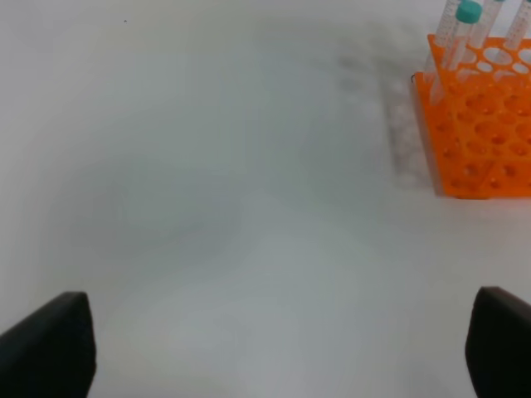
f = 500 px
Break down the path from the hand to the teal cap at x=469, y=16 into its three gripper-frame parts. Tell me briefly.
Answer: Looks like 0.180 m right, 0.050 m up and 0.388 m forward.
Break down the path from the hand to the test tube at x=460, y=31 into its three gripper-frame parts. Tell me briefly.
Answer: Looks like 0.176 m right, 0.036 m up and 0.395 m forward.
